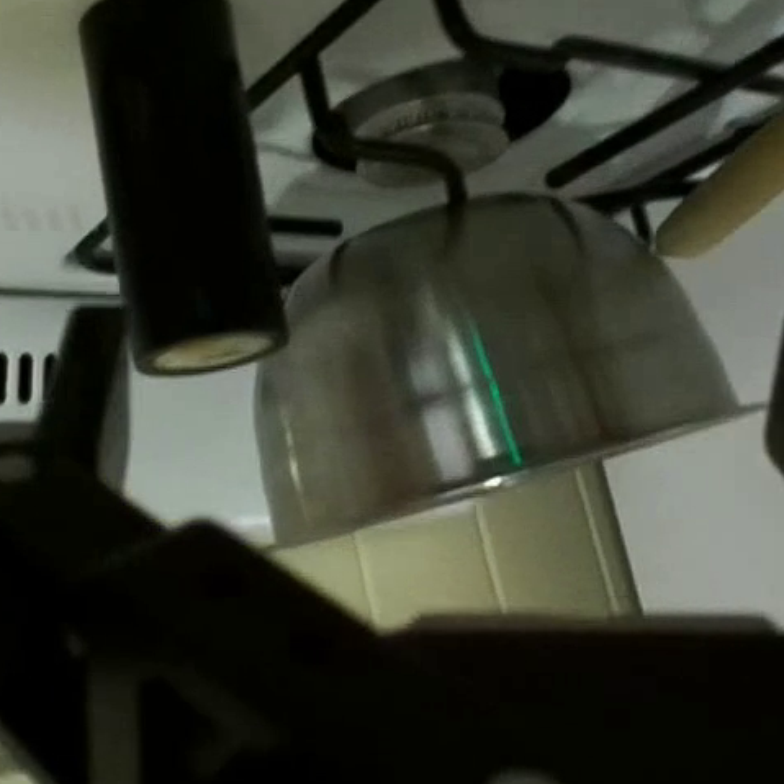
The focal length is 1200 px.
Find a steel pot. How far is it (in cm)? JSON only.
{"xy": [498, 354], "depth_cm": 35.4}
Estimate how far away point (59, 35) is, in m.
0.309
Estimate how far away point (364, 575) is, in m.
0.613
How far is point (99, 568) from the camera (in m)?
0.095
